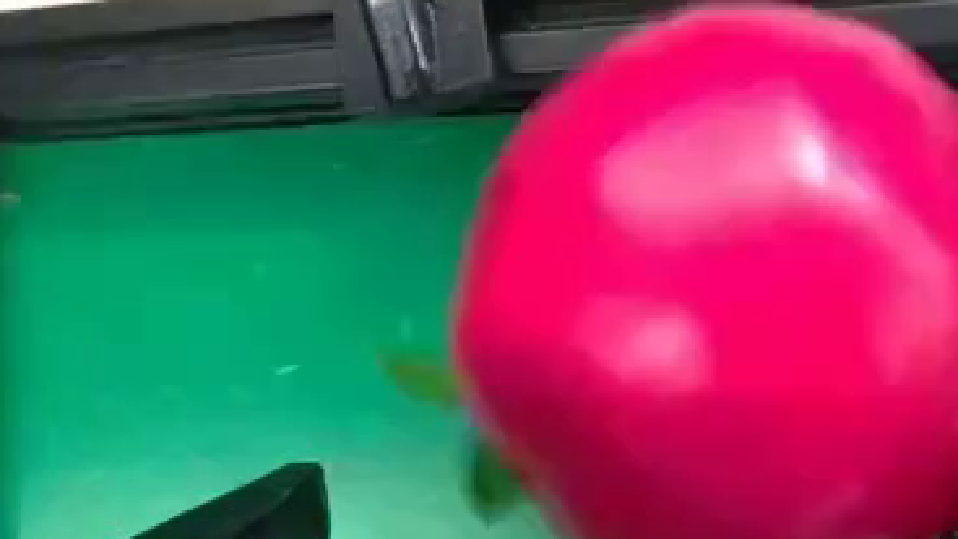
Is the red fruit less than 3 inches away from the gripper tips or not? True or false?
true

